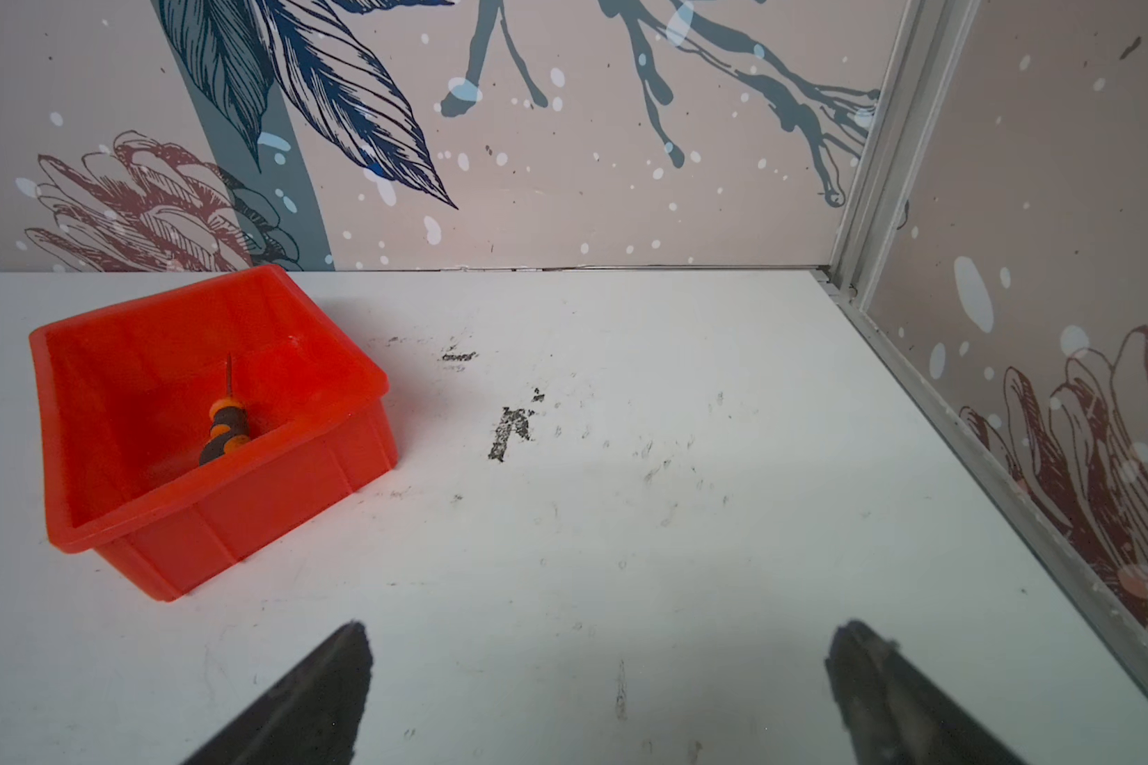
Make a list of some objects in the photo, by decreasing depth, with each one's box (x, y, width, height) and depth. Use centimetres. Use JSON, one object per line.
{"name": "red plastic bin", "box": [30, 266, 368, 335], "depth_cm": 31.0}
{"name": "orange and black screwdriver", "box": [199, 355, 51, 110], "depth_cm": 26.4}

